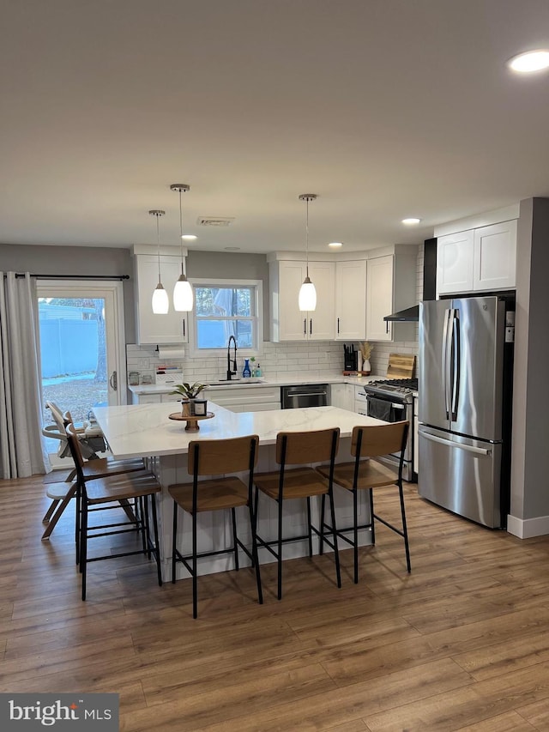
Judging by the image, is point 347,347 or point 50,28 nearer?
point 50,28

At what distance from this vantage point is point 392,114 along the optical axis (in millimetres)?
2176

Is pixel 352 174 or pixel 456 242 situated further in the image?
pixel 456 242

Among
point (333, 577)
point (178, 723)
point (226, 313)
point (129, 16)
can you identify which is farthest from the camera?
point (226, 313)

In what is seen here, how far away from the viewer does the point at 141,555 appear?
12.0 feet

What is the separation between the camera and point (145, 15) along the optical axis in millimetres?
1463

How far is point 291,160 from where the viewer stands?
275 centimetres

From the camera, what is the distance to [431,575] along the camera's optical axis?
11.0ft

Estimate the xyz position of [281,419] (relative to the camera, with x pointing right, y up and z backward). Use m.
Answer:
(0.05, -0.39, -3.87)

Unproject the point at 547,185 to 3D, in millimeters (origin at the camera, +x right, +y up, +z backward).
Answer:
(1746, 1151, -3371)

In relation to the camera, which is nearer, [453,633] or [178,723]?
[178,723]

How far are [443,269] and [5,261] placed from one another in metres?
4.40

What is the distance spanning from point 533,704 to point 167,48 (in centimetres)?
286

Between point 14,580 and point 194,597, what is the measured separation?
130cm

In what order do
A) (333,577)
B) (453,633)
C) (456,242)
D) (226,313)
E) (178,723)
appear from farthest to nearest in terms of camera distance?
(226,313)
(456,242)
(333,577)
(453,633)
(178,723)

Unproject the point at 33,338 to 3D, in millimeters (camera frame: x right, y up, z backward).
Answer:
(-2560, 291, -5594)

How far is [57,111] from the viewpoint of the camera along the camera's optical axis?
2.12 metres

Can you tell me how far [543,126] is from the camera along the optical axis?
7.59 ft

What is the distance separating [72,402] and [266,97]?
4809 millimetres

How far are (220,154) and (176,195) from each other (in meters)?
0.94

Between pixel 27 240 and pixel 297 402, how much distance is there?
340 centimetres

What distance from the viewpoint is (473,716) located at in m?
2.15

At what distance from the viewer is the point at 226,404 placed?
19.6 ft
